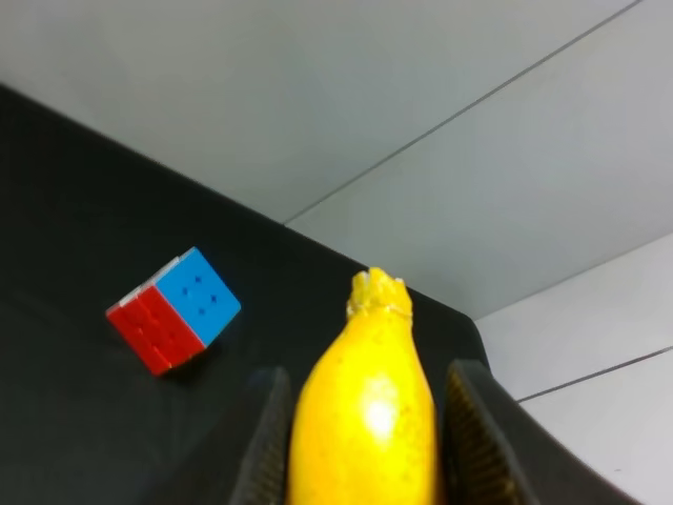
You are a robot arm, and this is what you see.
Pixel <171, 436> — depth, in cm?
43.6cm
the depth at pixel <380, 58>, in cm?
50.3cm
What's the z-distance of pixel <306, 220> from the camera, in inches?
26.1in
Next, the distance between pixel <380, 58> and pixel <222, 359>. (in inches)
10.5in
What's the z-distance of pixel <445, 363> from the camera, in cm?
77.3cm
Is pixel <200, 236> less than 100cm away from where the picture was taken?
Yes
